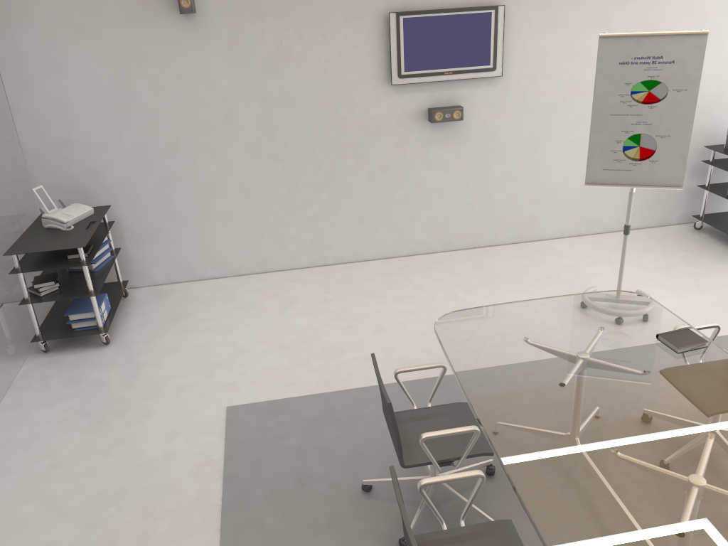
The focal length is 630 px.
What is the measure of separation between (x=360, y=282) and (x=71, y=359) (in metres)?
2.47

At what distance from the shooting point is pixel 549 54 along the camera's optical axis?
5678 millimetres

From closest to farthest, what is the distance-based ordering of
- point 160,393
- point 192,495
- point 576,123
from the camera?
point 192,495 < point 160,393 < point 576,123

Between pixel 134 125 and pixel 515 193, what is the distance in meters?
3.56

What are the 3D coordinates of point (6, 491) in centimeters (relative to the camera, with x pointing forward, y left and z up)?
(355, 201, -123)

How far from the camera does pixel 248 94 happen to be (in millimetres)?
5385

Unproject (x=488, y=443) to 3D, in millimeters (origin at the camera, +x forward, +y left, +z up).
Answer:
(3066, -603, -832)

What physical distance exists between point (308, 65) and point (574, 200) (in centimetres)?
293

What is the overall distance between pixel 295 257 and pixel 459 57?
2.35 meters

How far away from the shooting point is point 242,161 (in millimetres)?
5607

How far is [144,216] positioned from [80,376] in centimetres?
166

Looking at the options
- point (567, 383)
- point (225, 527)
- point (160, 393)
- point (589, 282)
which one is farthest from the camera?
point (589, 282)

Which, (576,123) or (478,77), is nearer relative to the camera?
(478,77)

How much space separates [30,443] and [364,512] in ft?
7.16

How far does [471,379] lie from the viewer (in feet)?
9.98

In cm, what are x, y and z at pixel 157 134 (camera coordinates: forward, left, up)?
(540, 177, 119)

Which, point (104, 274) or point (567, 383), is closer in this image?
point (567, 383)

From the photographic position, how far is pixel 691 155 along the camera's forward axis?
633 cm

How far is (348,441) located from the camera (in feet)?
12.4

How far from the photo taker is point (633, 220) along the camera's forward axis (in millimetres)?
6527

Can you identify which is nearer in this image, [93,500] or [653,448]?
[653,448]

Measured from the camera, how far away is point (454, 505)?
3.27 m

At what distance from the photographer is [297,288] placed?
5713mm
